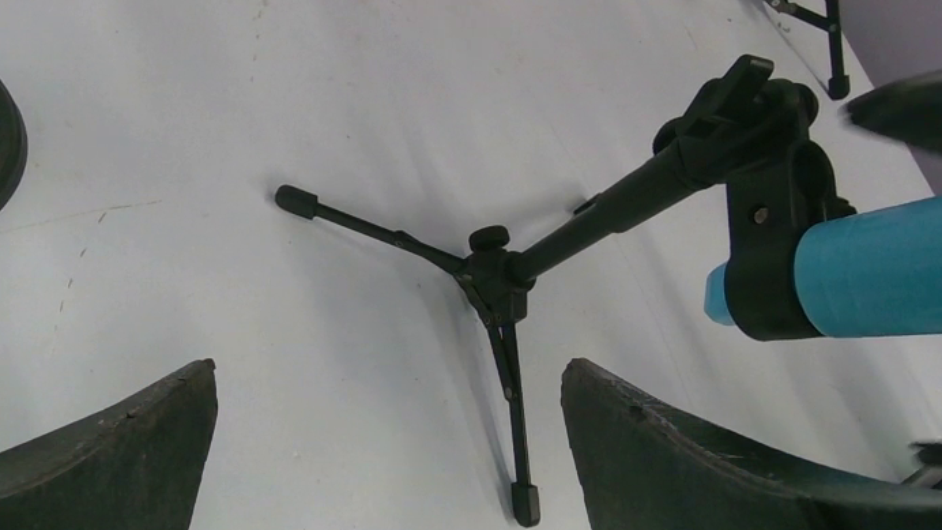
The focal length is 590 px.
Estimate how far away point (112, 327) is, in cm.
26.1
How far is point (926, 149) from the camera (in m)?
0.17
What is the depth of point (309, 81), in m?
0.34
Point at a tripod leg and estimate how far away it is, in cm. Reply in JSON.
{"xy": [504, 341], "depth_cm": 30.6}
